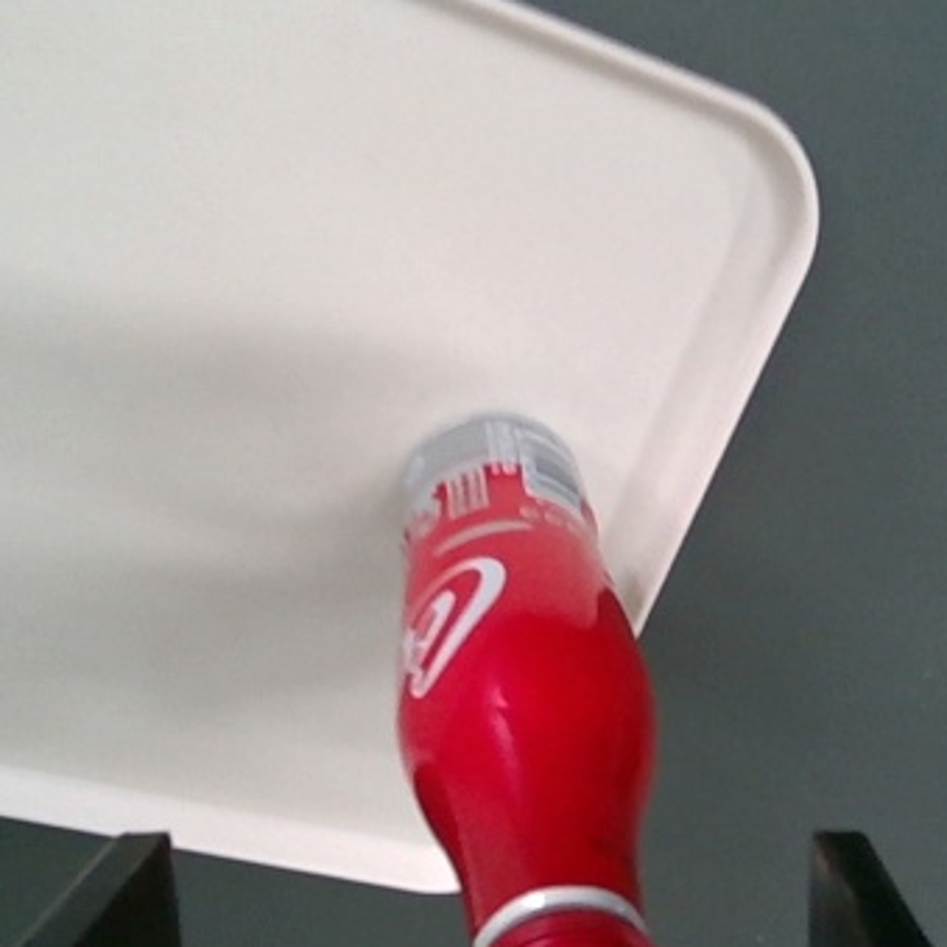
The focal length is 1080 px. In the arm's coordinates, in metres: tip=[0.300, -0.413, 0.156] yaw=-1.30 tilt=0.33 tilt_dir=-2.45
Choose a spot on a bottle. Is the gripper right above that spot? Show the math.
Bottle: at (526, 705)
Going straight down, the gripper lands at: (461, 679)
Offset right in the image ≈ 0.011 m
Offset up in the image ≈ 0.001 m
Image right, in the arm's axes = (cos(yaw), sin(yaw)) = (cos(-1.30), sin(-1.30)) = (0.267, -0.964)
Image up, in the arm's axes = (-sin(yaw), cos(yaw)) = (0.964, 0.267)
Move = offset right × image right + offset up × image up = 0.011 × (0.267, -0.964) + 0.001 × (0.964, 0.267) = (0.004, -0.010) m
New position = tip + move = (0.300, -0.413) + (0.004, -0.010) = (0.304, -0.423) m
Length of the move = √(0.004² + (-0.010)²) = 0.011 m
Lined up (within 0.02 m)? 0.011 < 0.02, so yes
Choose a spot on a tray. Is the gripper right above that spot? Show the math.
Tray: at (99, 202)
Going straight down, the gripper lands at: (461, 679)
Offset right in the image ≈ -0.077 m
Offset up in the image ≈ 0.069 m
Image right, in the arm's axes = (cos(yaw), sin(yaw)) = (cos(-1.30), sin(-1.30)) = (0.267, -0.964)
Image up, in the arm's axes = (-sin(yaw), cos(yaw)) = (0.964, 0.267)
Move = offset right × image right + offset up × image up = -0.077 × (0.267, -0.964) + 0.069 × (0.964, 0.267) = (0.046, 0.093) m
New position = tip + move = (0.300, -0.413) + (0.046, 0.093) = (0.346, -0.320) m
Length of the move = √(0.046² + 0.093²) = 0.104 m
Lined up (within 0.02 m)? 0.104 ≥ 0.02, so no
